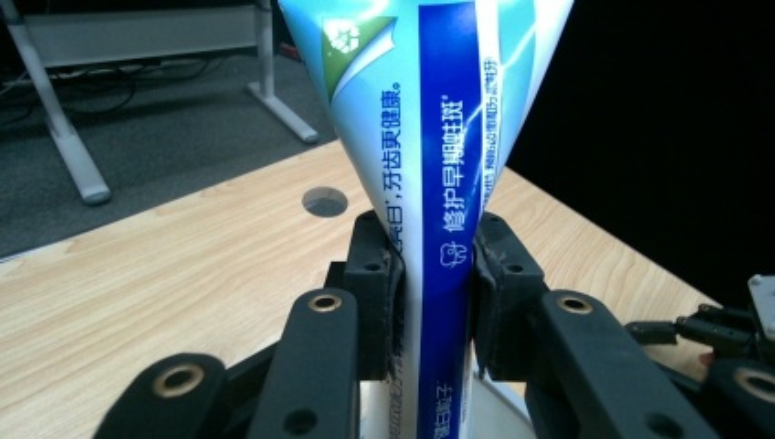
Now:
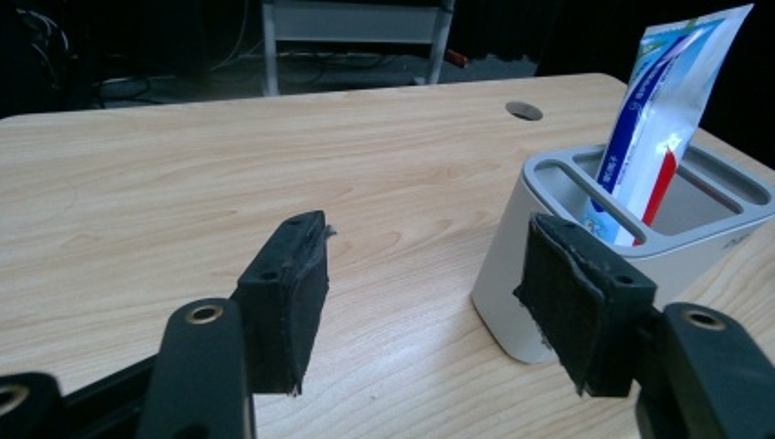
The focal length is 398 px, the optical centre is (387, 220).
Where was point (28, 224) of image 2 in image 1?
out of view
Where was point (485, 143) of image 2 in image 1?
[274, 279]
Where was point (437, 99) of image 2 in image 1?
[212, 215]
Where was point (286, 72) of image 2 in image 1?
[81, 98]
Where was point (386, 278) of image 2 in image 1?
out of view
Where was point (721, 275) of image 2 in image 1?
hidden
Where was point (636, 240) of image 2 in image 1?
out of view
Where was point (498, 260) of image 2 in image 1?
out of view
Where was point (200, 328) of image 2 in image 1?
on the gripper
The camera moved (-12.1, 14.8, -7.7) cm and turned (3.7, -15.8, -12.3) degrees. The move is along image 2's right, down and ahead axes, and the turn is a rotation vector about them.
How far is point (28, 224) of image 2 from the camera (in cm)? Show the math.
Same point in image 1: out of view, so can't triangulate
Depth by eye ≈ 27.6 cm
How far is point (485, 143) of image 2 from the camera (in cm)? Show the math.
Same point in image 1: (274, 279)
Lens distortion: small
Without the rotation = (274, 279) rotated by (-3.7, 15.8, 12.3) degrees = (373, 289)
Disparity in y = 289 - 143 = 146 px
Pixels from centre = 289 - 220 = 69 px
Depth = (focal length · move down - pixels from centre · move ahead) / disparity = (398 · 14.8 - 69 · (-7.7)) / 146 = (5890.4 - (-531.3)) / 146 = 6421.7 / 146 = 44.0 cm
